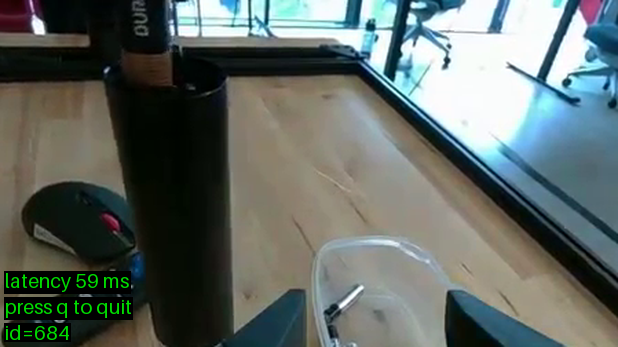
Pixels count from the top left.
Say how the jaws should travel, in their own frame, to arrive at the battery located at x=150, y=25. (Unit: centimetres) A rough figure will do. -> Shift 6 centimeters to the left, 7 centimeters up and 3 centimeters forward.
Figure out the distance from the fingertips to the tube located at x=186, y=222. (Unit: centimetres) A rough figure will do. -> My estimate: 8 centimeters.
